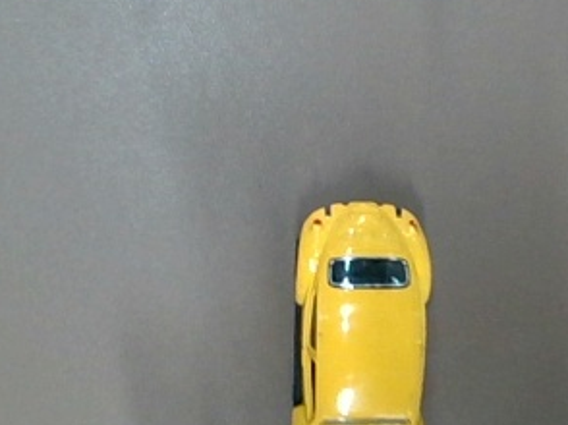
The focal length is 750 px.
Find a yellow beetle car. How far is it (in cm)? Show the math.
Pixel: (362, 252)
Endpoints: (297, 349), (424, 351)
Size in the image = √((424 − 297)² + (351 − 349)²) = 127 px
Actual size ≈ 4.4 cm
Depth = focal length × actual size ÷ size in the image = 750 × 4.4 ÷ 127 = 26.0 cm
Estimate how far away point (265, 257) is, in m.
0.277
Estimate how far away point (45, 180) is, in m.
0.268
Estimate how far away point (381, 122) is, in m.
0.273
